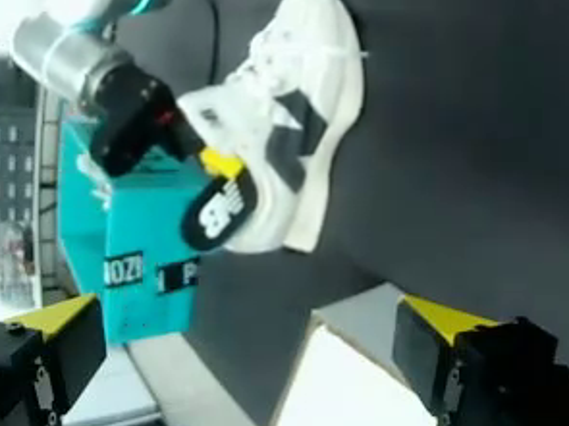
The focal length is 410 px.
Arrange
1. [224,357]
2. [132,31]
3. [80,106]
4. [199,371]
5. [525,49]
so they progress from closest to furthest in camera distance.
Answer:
1. [525,49]
2. [80,106]
3. [224,357]
4. [132,31]
5. [199,371]

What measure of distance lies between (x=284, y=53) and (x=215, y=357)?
0.50m

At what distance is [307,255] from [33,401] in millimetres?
406

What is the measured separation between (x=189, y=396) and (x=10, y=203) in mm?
1900

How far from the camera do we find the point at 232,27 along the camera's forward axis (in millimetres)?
540

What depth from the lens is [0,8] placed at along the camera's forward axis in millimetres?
2189

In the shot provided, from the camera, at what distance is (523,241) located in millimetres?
280

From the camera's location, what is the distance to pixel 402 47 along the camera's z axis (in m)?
0.34

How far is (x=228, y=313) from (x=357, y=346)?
0.34 metres

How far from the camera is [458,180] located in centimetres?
31.9

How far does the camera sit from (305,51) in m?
0.36

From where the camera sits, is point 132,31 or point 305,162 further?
point 132,31

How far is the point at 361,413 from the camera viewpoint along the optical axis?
288mm

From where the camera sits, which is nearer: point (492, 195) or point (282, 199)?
point (492, 195)

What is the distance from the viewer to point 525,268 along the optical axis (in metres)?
0.28

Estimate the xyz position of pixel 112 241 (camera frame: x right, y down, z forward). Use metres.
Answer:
(-0.238, 0.046, 0.536)

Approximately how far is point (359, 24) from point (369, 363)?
31.3 centimetres

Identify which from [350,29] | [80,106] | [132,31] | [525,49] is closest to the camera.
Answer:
[525,49]

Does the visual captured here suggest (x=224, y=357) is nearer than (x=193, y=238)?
No

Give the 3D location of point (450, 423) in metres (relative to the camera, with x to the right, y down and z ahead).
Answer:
(0.037, 0.048, 0.078)

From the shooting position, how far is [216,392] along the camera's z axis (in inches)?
86.34

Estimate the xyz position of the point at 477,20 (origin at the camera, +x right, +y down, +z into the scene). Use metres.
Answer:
(0.164, -0.152, 0.283)

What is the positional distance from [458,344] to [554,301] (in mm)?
254
